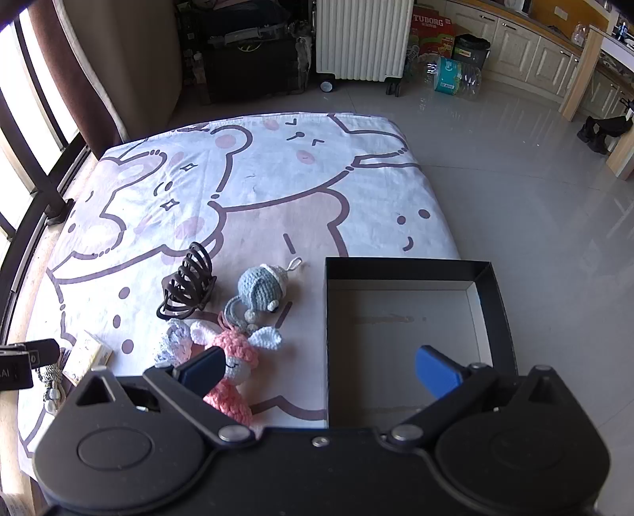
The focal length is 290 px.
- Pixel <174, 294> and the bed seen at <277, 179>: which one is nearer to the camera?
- pixel <174, 294>
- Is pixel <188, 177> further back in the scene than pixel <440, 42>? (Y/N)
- N
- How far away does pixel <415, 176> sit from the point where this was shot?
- 48.1 cm
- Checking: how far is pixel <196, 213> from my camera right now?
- 42.4 cm
